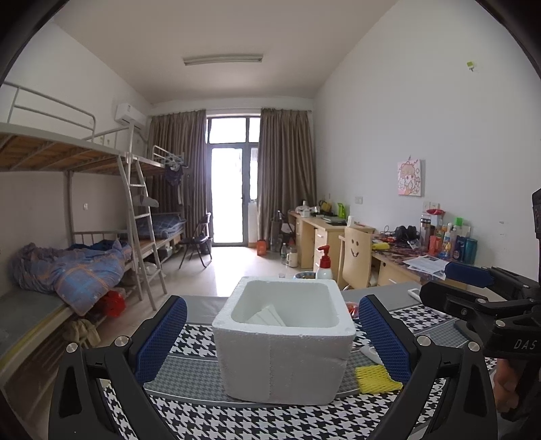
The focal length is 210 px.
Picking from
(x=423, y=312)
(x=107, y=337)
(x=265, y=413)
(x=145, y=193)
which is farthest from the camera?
(x=145, y=193)

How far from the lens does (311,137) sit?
3807 mm

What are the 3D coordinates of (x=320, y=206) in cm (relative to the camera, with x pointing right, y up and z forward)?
(75.7, 46.8, 323.9)

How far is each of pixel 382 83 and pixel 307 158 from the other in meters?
2.399

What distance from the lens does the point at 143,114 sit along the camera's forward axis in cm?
305.5

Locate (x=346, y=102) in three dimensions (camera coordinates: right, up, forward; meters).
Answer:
(1.040, 1.866, 2.351)

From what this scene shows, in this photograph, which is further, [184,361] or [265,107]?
[265,107]

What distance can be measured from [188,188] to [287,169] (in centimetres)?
192.5

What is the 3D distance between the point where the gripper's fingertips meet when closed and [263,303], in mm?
273

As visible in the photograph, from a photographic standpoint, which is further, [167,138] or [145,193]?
[167,138]

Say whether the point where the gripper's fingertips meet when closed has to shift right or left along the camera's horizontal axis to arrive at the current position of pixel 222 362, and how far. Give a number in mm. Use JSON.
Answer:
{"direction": "left", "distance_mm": 69}

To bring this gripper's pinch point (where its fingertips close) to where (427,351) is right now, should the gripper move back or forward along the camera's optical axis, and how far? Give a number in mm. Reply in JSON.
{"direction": "back", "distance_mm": 76}

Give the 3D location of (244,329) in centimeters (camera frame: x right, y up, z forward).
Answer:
(-3.4, -11.2, 23.1)

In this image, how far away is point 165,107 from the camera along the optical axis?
10.947 ft

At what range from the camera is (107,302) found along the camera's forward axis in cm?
131.7

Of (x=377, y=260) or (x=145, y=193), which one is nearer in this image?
(x=377, y=260)

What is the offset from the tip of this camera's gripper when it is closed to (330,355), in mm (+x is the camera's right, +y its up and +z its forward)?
(73, -115, 93)

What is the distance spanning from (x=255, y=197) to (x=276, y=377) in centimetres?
394.9

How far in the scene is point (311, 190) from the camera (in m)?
3.955

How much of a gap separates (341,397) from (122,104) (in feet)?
13.044

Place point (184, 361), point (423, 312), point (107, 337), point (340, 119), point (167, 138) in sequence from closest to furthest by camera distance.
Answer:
point (184, 361), point (423, 312), point (107, 337), point (340, 119), point (167, 138)

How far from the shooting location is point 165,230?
2.909 m

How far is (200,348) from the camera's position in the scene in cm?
39.1

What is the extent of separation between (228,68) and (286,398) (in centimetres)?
381.6

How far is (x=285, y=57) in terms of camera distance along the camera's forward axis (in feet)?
7.476

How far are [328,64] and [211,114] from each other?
2.444 m

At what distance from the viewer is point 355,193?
8.004ft
